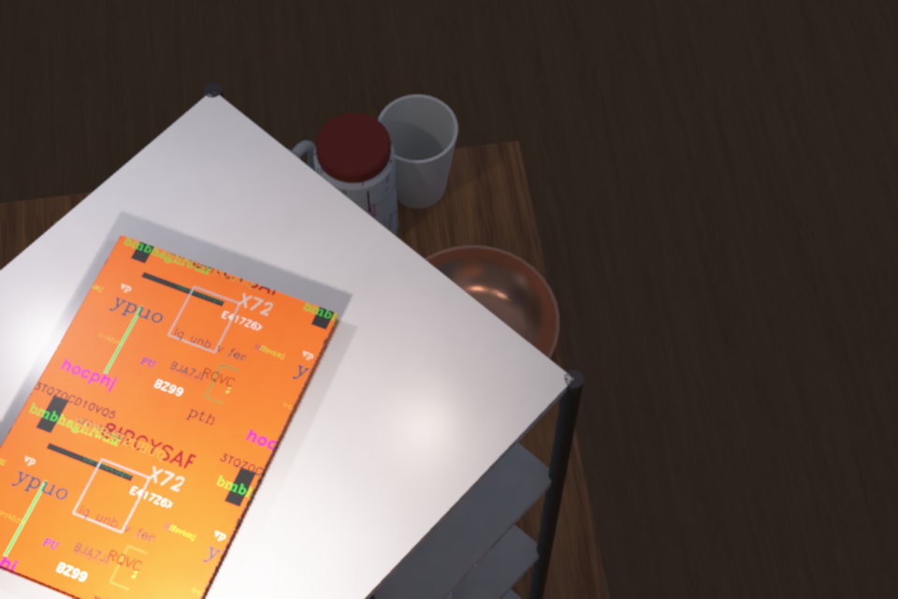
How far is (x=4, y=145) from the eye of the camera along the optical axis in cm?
268.1

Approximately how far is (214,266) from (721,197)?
1757 mm

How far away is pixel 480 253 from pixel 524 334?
0.284ft

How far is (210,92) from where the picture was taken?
1.05 m

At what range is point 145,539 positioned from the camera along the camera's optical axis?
0.90m

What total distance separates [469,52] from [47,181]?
0.74m

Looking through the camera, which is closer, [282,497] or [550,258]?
[282,497]

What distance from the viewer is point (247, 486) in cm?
91.6

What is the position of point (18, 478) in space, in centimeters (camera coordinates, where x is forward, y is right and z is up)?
(91.7, -24.5, -10.2)

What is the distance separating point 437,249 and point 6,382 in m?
0.65

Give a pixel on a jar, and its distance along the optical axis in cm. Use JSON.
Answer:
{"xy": [360, 165], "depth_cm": 141.2}

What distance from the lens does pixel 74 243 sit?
999 mm

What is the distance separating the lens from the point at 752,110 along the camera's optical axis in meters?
2.72

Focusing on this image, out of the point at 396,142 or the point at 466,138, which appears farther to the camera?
the point at 466,138

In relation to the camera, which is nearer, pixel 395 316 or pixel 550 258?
pixel 395 316

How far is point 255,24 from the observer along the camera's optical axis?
2.80 meters

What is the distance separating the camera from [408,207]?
1.57m

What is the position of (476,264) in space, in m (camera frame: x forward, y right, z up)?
(1.515, 0.026, 0.033)
